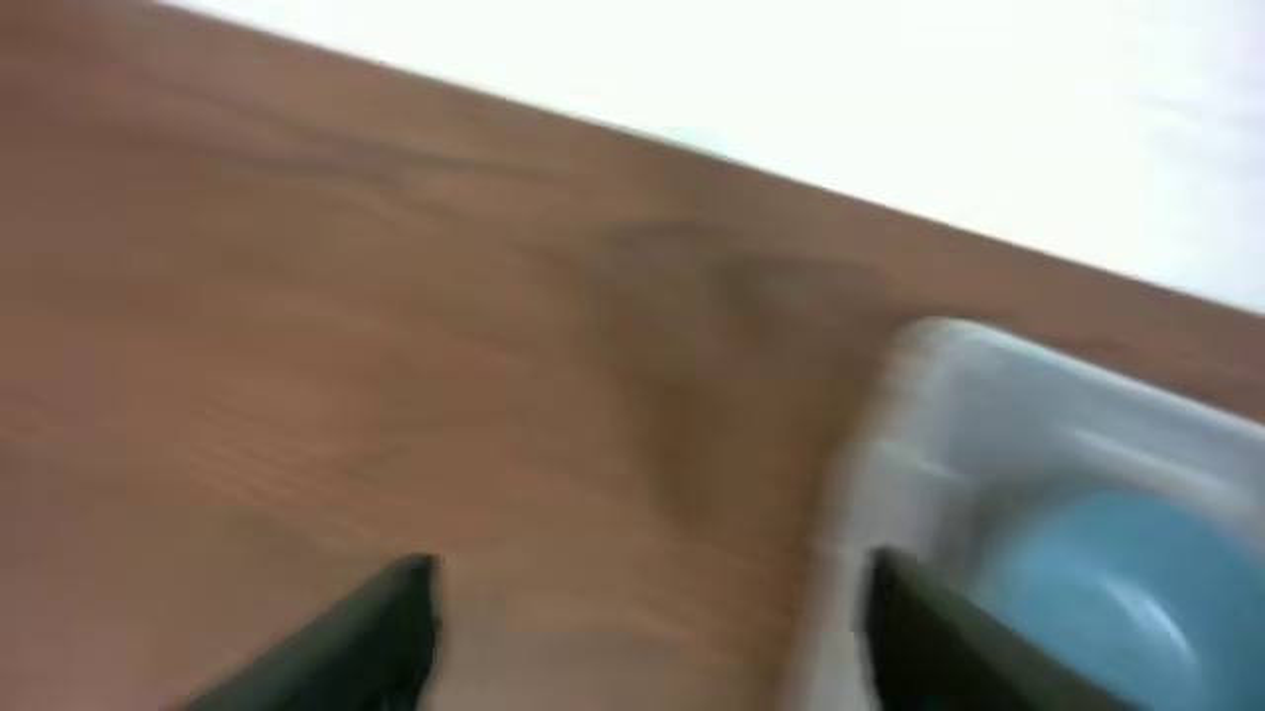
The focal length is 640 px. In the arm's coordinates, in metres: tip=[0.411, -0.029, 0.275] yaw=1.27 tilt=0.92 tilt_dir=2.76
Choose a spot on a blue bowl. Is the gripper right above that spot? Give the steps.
Blue bowl: pixel (1117, 581)
Going straight down, the gripper lands at: (579, 646)
Gap right in the image ≈ 0.284 m
Gap up in the image ≈ 0.032 m
Image right, in the arm's axes = (cos(yaw), sin(yaw)) = (cos(1.27), sin(1.27)) = (0.296, 0.955)
Image up, in the arm's axes = (-sin(yaw), cos(yaw)) = (-0.955, 0.296)
Move = gap right · image right + gap up · image up = 0.284 · (0.296, 0.955) + 0.032 · (-0.955, 0.296) = (0.054, 0.281) m
New position = tip + move = (0.411, -0.029) + (0.054, 0.281) = (0.465, 0.252) m
Distance to move = √(0.054² + 0.281²) = 0.286 m
Lined up (within 0.02 m)? 0.286 ≥ 0.02, so no
